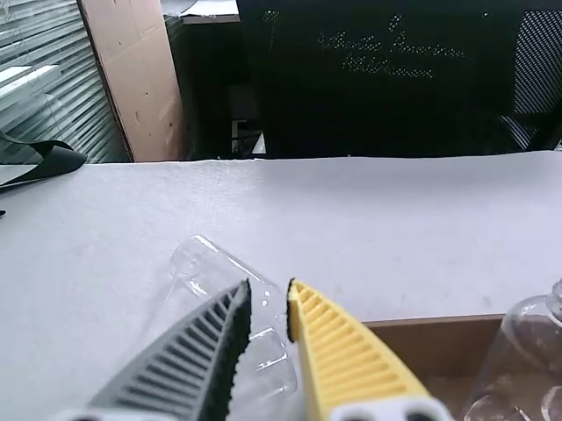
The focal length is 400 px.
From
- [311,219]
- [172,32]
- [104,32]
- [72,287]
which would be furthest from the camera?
[172,32]

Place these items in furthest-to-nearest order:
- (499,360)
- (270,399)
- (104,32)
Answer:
(104,32) > (270,399) > (499,360)

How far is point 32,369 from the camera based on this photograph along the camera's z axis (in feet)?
0.844

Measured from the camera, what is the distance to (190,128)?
4.190 ft

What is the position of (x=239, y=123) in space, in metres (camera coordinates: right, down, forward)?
(-0.173, -0.359, 1.609)

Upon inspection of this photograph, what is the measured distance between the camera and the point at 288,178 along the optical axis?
43.1 cm

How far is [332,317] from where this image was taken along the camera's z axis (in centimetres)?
11.7

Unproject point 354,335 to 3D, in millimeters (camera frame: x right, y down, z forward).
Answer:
(20, 34, 108)

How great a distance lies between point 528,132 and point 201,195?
1.487 feet

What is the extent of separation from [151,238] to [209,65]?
45.56 inches

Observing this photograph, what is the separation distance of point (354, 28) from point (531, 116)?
275 millimetres

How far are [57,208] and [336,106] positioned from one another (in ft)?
1.159

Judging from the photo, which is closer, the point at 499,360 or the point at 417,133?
the point at 499,360

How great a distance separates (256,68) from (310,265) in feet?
0.962

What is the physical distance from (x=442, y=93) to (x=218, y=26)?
0.981 m

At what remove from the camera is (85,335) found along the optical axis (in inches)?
10.94

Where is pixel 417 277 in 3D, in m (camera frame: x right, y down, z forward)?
(0.105, 0.052, 0.308)

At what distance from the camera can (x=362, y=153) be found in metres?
0.580

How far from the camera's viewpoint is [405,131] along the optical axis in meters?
0.544

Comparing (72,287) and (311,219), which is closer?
(72,287)

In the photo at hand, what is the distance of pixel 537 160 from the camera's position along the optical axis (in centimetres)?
44.2

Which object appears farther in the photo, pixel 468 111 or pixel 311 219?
pixel 468 111

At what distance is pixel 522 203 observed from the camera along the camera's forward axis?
0.381 m
